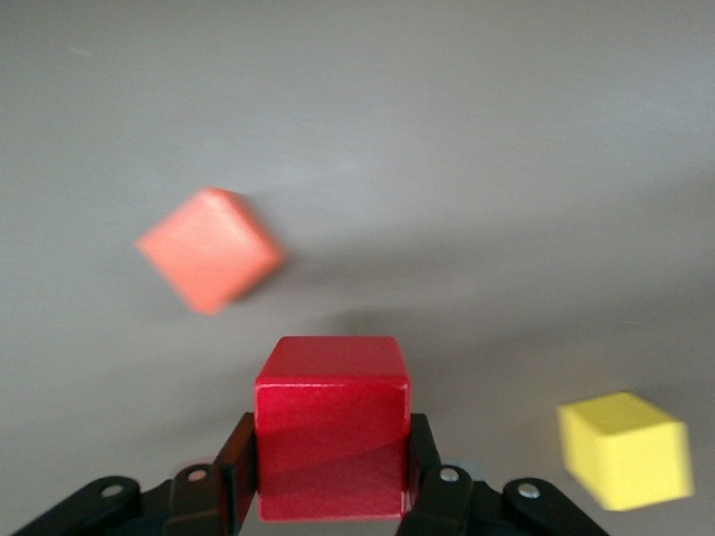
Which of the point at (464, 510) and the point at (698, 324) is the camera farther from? My answer is the point at (698, 324).
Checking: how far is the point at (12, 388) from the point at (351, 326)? 22.1 cm or so.
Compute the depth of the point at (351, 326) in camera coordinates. It's about 28.6 cm away.
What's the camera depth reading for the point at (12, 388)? Roughly 27.6 cm from the viewpoint.
